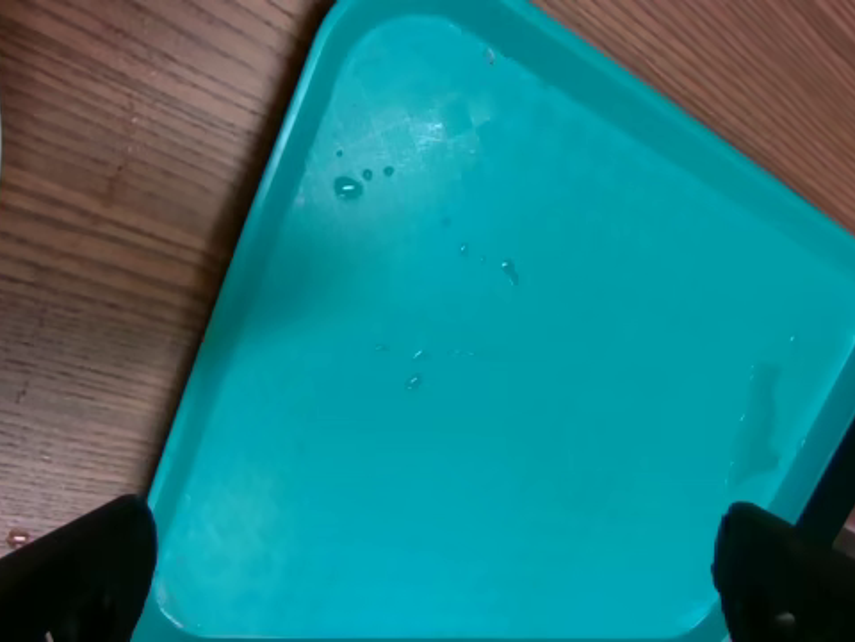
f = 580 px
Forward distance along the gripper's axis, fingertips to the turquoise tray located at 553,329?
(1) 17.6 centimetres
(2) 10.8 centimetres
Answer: 1
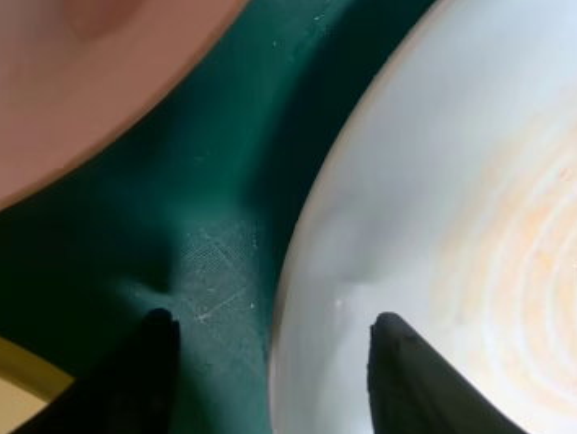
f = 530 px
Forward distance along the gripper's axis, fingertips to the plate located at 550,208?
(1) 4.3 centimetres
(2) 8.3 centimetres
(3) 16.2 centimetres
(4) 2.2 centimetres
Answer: 4
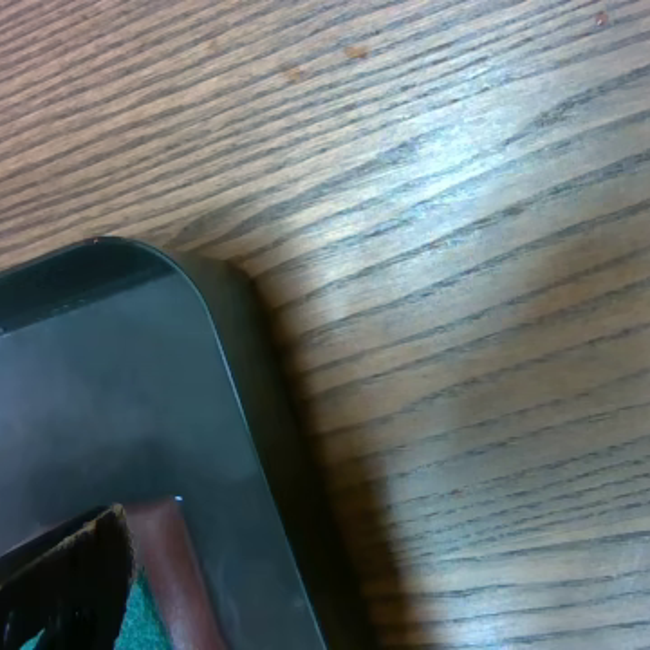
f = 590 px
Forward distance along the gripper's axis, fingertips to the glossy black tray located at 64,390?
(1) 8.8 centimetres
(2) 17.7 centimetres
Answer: 1
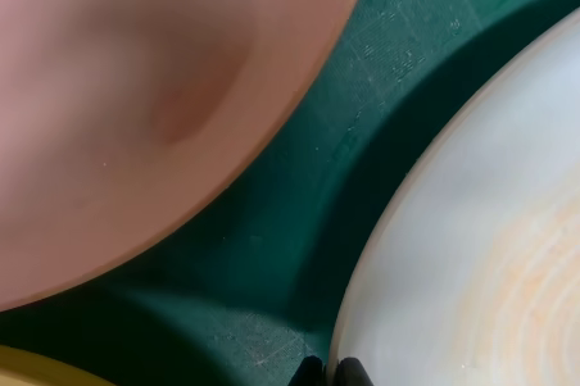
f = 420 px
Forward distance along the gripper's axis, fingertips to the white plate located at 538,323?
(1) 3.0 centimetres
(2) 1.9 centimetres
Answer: 2
